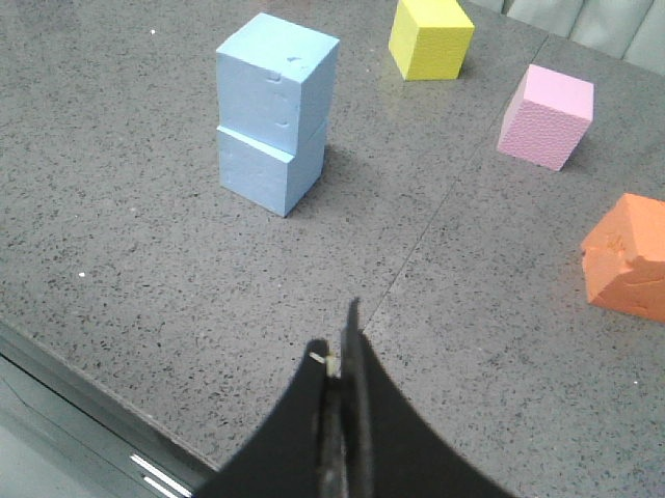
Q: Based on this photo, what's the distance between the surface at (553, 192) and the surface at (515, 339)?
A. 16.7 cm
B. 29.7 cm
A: A. 16.7 cm
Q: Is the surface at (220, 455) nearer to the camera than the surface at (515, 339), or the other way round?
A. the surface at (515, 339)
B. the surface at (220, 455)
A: B. the surface at (220, 455)
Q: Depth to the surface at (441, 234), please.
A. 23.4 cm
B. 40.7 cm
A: B. 40.7 cm
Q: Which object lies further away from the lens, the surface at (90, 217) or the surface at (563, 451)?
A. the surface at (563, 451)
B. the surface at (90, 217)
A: B. the surface at (90, 217)
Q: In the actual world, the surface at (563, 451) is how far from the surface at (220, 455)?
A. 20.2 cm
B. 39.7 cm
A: A. 20.2 cm
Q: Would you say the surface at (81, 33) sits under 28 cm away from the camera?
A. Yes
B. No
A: B. No
